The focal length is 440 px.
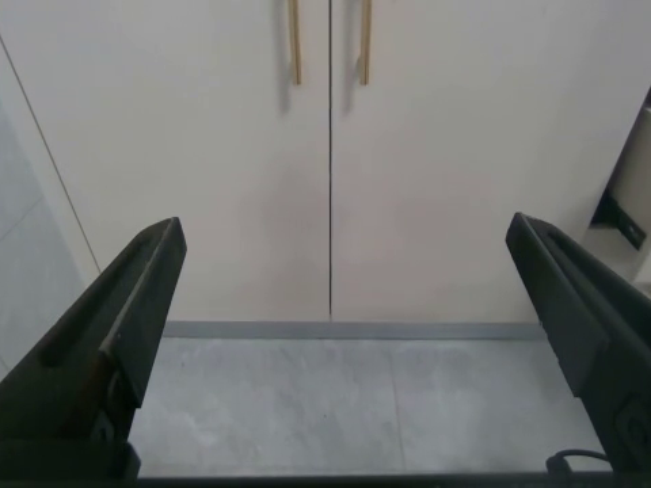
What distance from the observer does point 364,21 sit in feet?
1.613

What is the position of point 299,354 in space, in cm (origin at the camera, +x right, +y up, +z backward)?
(-5.6, -23.0, -92.6)

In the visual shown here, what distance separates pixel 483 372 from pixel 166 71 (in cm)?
78.3

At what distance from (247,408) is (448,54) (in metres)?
0.689

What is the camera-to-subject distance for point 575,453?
0.767m

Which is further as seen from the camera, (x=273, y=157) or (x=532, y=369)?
(x=532, y=369)

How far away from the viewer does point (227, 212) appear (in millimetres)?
688

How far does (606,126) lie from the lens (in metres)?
0.597

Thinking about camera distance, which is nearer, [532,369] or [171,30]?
[171,30]

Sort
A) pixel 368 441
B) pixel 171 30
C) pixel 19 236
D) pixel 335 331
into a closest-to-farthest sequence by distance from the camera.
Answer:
pixel 171 30, pixel 19 236, pixel 368 441, pixel 335 331

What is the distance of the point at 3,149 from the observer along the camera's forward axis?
1.898 ft

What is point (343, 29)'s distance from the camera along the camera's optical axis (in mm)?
519

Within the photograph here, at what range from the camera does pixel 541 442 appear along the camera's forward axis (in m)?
0.798

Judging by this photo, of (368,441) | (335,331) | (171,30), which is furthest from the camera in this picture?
(335,331)

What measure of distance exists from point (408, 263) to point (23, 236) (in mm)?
593

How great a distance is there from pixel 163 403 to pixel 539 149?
2.560ft

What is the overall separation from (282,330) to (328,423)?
0.213 m

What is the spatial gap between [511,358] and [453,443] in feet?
0.756

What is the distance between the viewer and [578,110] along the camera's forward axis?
1.909 ft

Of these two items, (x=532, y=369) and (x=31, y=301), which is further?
(x=532, y=369)

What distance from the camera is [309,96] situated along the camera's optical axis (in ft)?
1.873

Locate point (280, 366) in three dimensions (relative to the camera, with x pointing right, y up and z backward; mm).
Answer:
(-94, -251, -907)

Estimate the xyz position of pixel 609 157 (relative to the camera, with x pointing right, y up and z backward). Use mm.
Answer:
(398, 121, -626)
